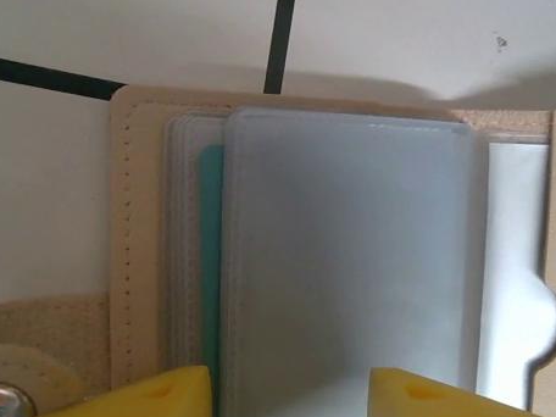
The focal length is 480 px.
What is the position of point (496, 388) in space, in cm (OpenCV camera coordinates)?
(5.5, 4.5, 11.9)

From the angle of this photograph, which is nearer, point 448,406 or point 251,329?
point 448,406

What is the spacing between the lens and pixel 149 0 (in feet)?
0.318

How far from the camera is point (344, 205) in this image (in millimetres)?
100

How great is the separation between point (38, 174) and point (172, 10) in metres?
0.042

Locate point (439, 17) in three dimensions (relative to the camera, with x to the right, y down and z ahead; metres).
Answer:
(0.039, -0.046, 0.117)

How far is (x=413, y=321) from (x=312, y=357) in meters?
0.025

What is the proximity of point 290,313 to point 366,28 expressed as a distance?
0.219ft

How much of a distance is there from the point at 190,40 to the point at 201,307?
0.055m

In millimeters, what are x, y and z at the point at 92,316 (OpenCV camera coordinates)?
(-37, 22, 96)

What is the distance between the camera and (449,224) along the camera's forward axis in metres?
0.108

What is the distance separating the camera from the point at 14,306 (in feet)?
0.305

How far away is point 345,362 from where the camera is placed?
0.103m

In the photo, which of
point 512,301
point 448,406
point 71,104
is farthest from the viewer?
point 512,301

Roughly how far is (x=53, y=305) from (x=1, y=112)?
38 millimetres

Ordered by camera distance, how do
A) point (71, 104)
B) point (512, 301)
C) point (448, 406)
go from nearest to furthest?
point (448, 406) → point (71, 104) → point (512, 301)

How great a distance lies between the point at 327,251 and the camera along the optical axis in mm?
100

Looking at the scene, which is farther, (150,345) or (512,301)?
(512,301)

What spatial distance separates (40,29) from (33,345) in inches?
2.39

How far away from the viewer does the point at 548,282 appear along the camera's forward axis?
0.115 meters

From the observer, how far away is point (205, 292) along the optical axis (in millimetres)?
97

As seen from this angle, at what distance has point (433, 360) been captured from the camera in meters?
0.110
